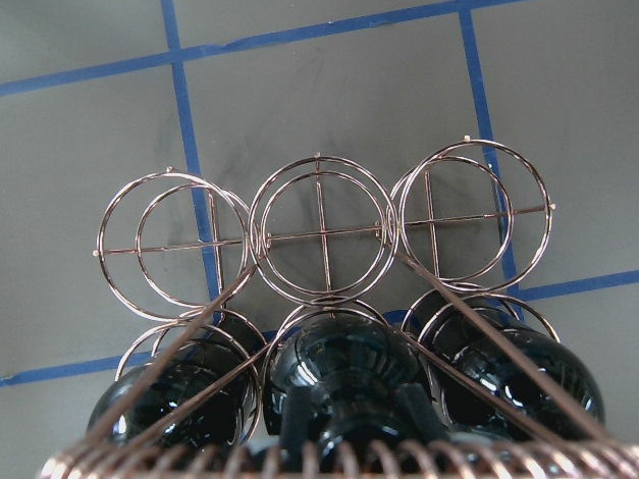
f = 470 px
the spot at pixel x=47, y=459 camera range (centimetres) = 39.4
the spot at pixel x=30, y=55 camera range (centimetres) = 38.8
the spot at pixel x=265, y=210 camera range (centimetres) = 37.7
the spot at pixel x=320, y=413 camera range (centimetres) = 14.4
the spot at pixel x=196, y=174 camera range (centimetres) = 38.5
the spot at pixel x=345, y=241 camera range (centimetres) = 38.1
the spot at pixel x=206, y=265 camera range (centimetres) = 38.6
